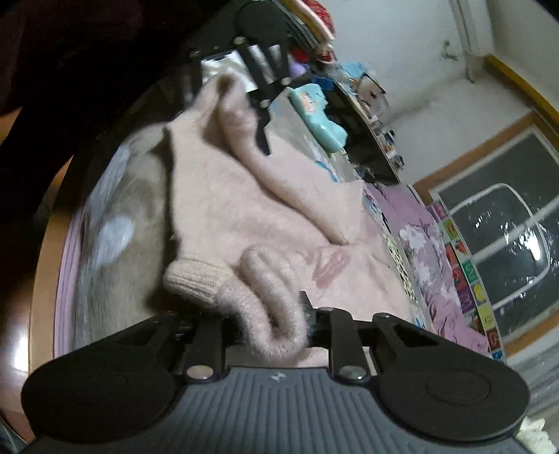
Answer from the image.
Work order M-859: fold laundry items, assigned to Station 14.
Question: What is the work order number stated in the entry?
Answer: M-859

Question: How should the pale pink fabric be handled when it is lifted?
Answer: Grip a fold gently, without snagging.

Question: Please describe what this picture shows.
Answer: A tilted wide-angle view shows dark gripper fingers in front of a rumpled pale pink cloth, with assorted items and a window-like panel in the background.

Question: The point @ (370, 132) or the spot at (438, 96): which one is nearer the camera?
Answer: The nearer one is the point @ (370, 132).

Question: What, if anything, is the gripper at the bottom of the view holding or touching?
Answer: The gripper appears to have a bunched fold of pale pink fabric between its fingers.

